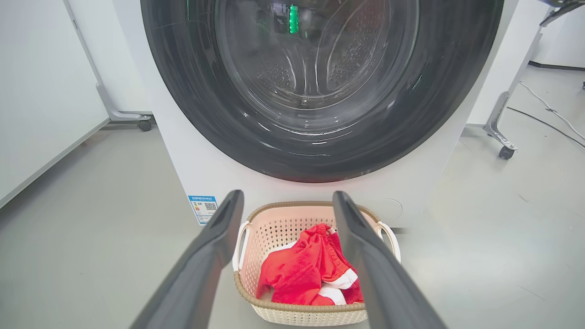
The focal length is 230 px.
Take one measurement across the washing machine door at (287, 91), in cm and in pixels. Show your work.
Actual span ≈ 44.6 cm
Edge pixels: (169, 91), (468, 91)
Span in the image = 468 - 169 = 299 px
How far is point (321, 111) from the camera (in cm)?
42.3
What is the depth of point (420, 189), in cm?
49.4
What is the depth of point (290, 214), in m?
0.510
